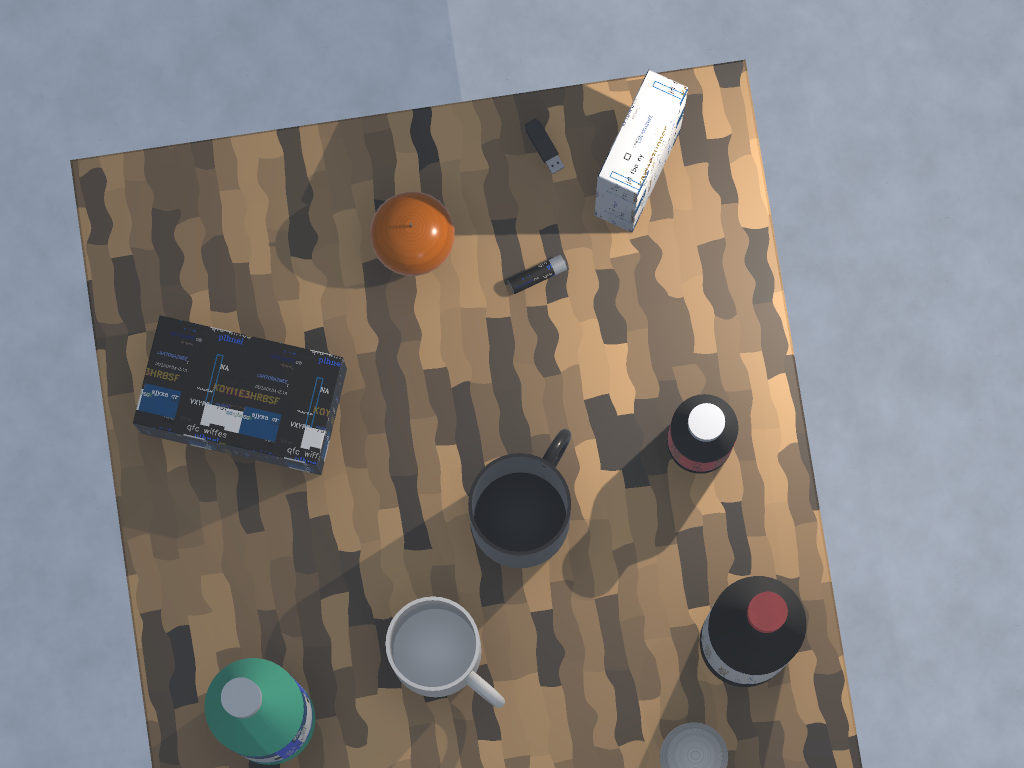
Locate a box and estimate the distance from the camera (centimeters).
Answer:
[240,395], 294.5 centimeters

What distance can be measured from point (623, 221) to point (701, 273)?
0.08 meters

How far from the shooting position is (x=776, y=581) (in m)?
2.79

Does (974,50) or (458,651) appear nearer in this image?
(458,651)

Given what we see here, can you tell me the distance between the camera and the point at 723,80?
305.1 centimetres

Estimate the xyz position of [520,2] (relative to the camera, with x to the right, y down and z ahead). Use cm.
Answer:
(1.0, -43.3, 402.7)

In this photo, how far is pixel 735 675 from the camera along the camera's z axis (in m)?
2.87

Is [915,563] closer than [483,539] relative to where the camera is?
No

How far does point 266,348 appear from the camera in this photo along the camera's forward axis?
2951 millimetres

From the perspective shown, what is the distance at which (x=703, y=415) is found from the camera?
288.5 cm

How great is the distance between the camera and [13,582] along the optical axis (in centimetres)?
393.2

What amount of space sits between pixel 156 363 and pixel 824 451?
1191 millimetres

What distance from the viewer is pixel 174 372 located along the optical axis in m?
2.95

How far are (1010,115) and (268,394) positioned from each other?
1343mm

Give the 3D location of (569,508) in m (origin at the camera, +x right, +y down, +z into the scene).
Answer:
(0.047, 0.101, 2.889)

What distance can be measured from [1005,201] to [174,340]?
134.2 centimetres

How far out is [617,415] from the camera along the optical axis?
118.42 inches

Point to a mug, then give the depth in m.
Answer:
(437,649), 2.975 m
